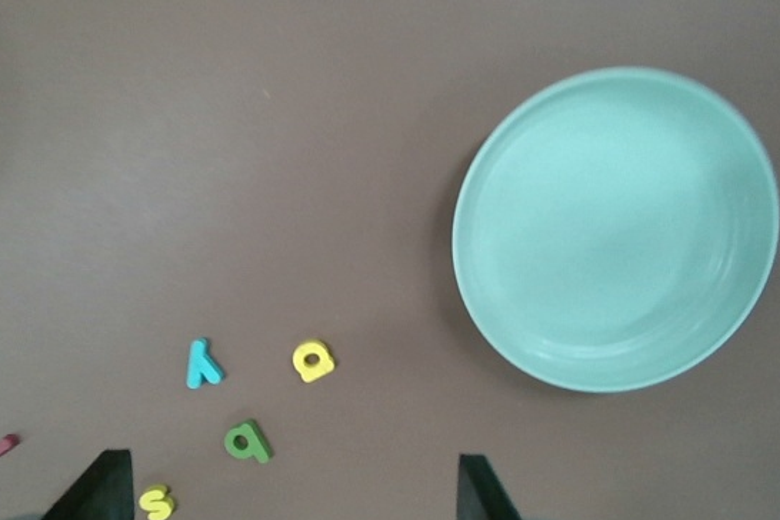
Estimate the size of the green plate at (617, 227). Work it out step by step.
Real size ≈ 19.9 cm
Edge pixels: (495, 349), (735, 110)
Size in the image = √((735 - 495)² + (349 - 110)²) = 339 px
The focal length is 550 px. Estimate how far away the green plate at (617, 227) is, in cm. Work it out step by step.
Depth = focal length · real size / size in the image = 550 · 19.9 / 339 = 32.3 cm
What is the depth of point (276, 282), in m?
0.38
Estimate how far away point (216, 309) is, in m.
0.38
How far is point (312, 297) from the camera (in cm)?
37.7
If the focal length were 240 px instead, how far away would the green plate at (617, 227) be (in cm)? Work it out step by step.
Depth = focal length · real size / size in the image = 240 · 19.9 / 339 = 14.1 cm
